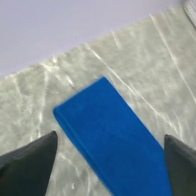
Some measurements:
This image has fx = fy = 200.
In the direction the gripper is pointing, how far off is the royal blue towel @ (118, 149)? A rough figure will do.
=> 140 mm
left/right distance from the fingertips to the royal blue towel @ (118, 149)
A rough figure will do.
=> 6 mm to the right
